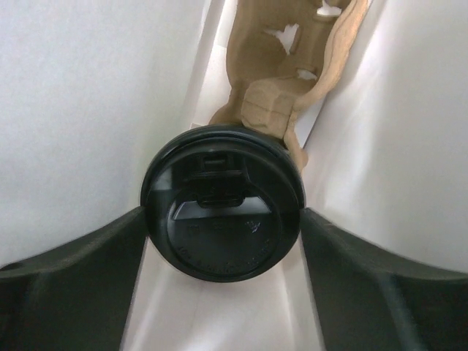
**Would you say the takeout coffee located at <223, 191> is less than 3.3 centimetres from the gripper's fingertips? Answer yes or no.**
yes

